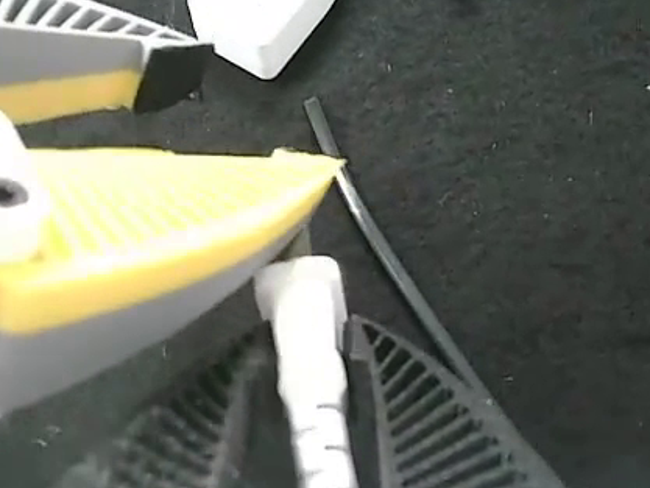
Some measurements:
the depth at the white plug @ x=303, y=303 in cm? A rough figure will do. 12
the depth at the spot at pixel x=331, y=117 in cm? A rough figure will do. 22
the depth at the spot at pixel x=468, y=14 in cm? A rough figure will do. 23
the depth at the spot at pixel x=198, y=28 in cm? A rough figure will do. 22
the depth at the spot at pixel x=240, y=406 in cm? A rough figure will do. 11
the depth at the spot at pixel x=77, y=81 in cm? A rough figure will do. 12
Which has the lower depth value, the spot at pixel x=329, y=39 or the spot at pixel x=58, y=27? spot at pixel x=58, y=27
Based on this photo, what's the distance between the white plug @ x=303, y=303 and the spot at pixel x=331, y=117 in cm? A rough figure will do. 11
